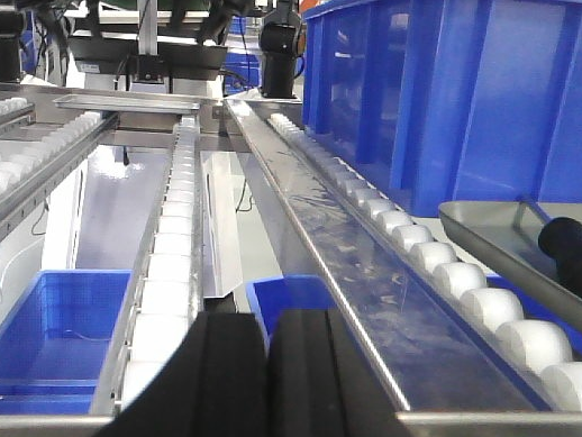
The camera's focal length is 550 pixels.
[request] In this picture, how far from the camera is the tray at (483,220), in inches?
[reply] Somewhere near 15.6 inches.
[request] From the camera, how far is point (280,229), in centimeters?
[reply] Close to 35.6 centimeters.
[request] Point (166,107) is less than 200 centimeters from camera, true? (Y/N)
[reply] Y
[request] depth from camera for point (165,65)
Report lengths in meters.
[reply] The camera is 1.376 meters from point (165,65).
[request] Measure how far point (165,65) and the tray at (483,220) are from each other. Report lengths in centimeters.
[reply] Somewhere around 114.4 centimeters.
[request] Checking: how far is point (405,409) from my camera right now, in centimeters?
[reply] Depth: 18.3 centimeters.
